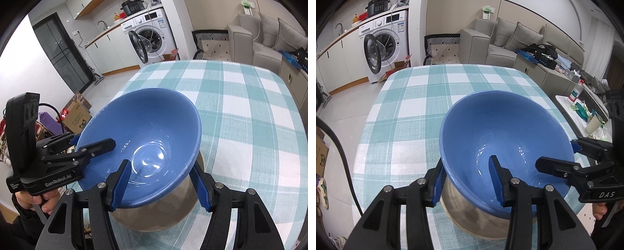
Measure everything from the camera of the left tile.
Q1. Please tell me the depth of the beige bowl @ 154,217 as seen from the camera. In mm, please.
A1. 150 mm.

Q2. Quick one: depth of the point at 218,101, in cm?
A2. 26.7 cm.

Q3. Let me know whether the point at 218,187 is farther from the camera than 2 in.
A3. Yes.

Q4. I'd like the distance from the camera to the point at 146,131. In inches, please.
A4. 7.7 in.

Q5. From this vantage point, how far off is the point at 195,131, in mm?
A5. 109 mm.

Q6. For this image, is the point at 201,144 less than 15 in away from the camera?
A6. Yes.

